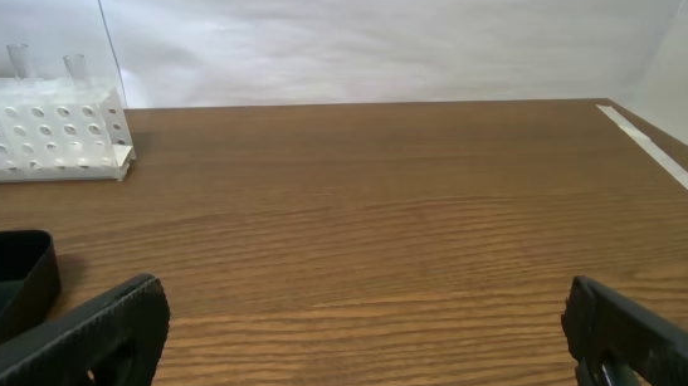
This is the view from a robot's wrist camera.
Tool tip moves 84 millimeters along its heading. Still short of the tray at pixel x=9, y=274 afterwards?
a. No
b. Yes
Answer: b. Yes
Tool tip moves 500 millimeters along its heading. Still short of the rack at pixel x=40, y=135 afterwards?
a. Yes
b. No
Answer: b. No
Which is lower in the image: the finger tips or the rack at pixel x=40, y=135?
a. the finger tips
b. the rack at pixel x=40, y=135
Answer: a. the finger tips
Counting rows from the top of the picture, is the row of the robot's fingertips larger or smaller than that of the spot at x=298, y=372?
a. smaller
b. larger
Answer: a. smaller
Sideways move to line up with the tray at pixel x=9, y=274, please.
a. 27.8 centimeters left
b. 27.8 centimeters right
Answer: a. 27.8 centimeters left
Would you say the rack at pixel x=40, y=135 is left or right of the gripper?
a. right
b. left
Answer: b. left
